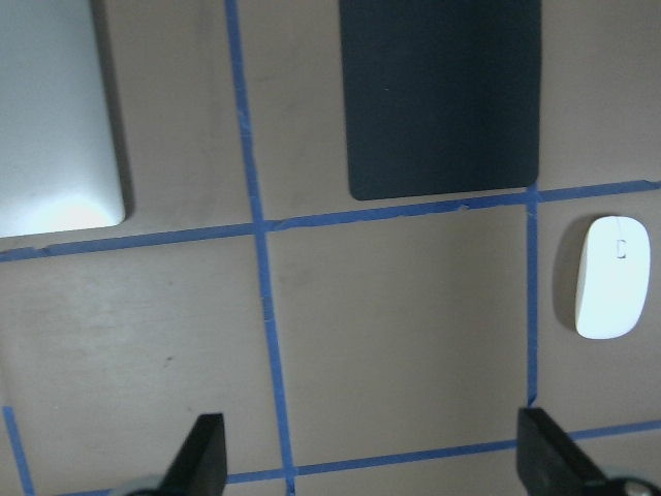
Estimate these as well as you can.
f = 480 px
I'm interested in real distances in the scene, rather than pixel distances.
> Distance from point (573,465) to point (190,245)? Reply in plain English.
The 3D distance between point (190,245) and point (573,465) comes to 35.0 cm.
> How far back from the lens is point (98,397)? Reply in plain English.
The distance from the camera to point (98,397) comes out to 43.5 cm.
> Can you tell how far point (471,101) is from the camera? Reply in plain English.
The estimated depth of point (471,101) from the camera is 39.2 cm.
> Determine whether point (573,465) is positioned at a distance of less than 14 cm from the camera. Return a boolean.
true
> Depth reading at point (1,331)? Reply in plain English.
Judging by eye, point (1,331) is 41.6 cm from the camera.
> How far do you reckon point (1,331) is from point (402,173)? Reply in plain English.
The direct distance between point (1,331) and point (402,173) works out to 37.3 cm.
> I'd like to know the distance between point (471,101) and point (480,350). Reply in plain English.
In the real scene, point (471,101) and point (480,350) are separated by 22.2 cm, point to point.
> Please tell me the depth of point (402,173) as seen from the camera. Reply in plain English.
The distance from the camera to point (402,173) is 40.3 cm.
